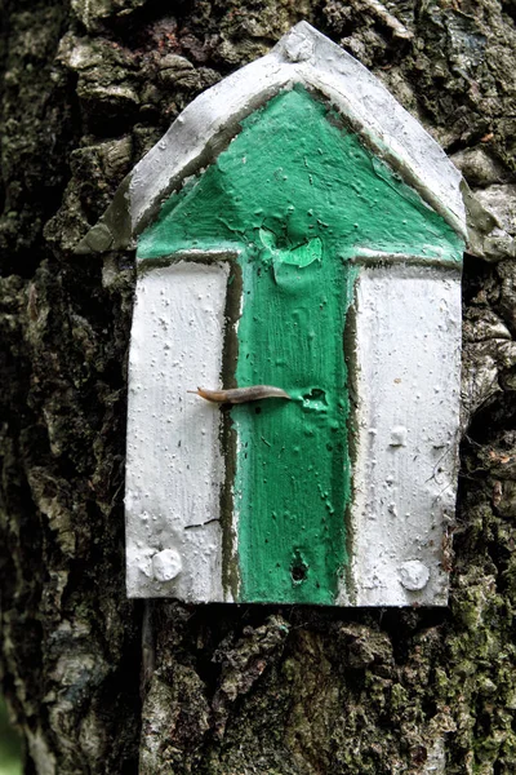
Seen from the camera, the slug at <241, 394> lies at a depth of 15.4 inches.
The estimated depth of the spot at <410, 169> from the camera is 15.8 inches.
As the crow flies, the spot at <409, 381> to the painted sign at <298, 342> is 1.4 inches.
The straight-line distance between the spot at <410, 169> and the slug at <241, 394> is 3.4 inches.
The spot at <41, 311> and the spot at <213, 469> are 3.4 inches apart.
